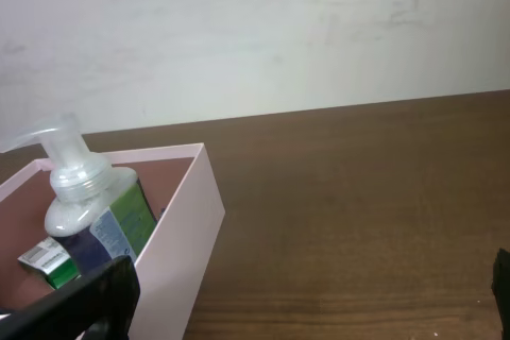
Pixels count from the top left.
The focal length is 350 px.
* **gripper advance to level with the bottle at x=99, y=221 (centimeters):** 14
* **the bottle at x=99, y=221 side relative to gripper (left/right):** left
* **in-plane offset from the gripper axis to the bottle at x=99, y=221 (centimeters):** 15 left, 9 down
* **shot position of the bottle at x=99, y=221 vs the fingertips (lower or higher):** higher
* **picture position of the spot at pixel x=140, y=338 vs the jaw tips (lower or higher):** lower
